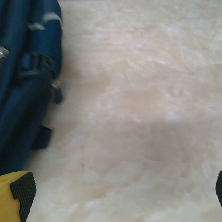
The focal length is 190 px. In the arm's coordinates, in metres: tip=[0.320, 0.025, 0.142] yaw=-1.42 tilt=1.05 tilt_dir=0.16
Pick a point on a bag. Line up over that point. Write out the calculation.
Bag: at (6, 79)
Spot straight below the gripper: (129, 210)
Error right in the picture ≈ -0.123 m
Error up in the picture ≈ 0.111 m
Picture right, in the arm's axes = (cos(yaw), sin(yaw)) = (cos(-1.42), sin(-1.42)) = (0.150, -0.989)
Picture up, in the arm's axes = (-sin(yaw), cos(yaw)) = (0.989, 0.150)
Move = error right * picture right + error up * picture up = -0.123 * (0.150, -0.989) + 0.111 * (0.989, 0.150) = (0.091, 0.138) m
Goal = tip + move = (0.320, 0.025) + (0.091, 0.138) = (0.411, 0.163) m
Distance to move = sqrt(0.091^2 + 0.138^2) = 0.165 m
Already lined up (within 0.02 m)? 0.165 >= 0.02, so no
